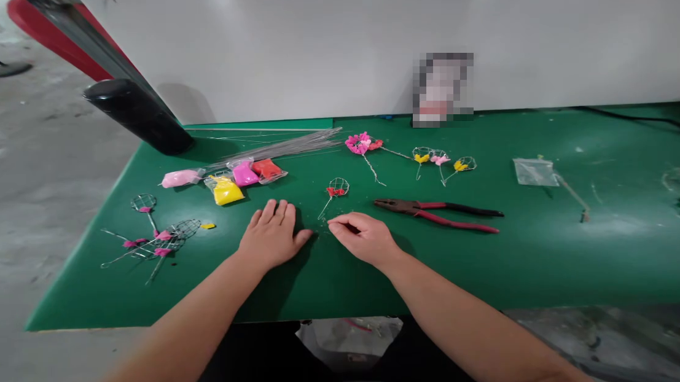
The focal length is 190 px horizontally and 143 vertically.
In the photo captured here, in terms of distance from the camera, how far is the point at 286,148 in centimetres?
43.4

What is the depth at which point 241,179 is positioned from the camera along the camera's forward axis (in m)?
0.356

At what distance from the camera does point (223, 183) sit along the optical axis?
0.354m

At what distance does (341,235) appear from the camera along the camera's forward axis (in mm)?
264

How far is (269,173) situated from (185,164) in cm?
20.8

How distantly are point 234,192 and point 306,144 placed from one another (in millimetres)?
213

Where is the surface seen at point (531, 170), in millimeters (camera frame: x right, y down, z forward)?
(367, -50, 421)

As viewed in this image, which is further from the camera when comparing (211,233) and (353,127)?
(353,127)

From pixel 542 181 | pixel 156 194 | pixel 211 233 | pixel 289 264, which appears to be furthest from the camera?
pixel 542 181

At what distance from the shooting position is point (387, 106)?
0.494 metres

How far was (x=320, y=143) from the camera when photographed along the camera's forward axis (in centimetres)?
45.0

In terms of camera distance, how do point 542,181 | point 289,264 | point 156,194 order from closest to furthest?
point 289,264
point 156,194
point 542,181

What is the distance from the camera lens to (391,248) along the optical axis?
0.253m

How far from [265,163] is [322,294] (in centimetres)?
31.9

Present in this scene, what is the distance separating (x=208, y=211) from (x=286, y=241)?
0.616 feet

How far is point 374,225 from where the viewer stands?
0.866 ft

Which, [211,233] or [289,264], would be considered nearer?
[289,264]

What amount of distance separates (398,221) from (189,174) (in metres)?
0.416

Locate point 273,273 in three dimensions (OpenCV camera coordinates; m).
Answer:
(-0.095, 0.156, 0.260)

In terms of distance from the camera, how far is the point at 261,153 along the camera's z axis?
1.382ft

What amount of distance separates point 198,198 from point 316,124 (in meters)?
0.350

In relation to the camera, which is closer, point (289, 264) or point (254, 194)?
point (289, 264)

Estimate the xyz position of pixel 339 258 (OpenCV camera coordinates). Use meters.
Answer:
(-0.002, 0.141, 0.298)
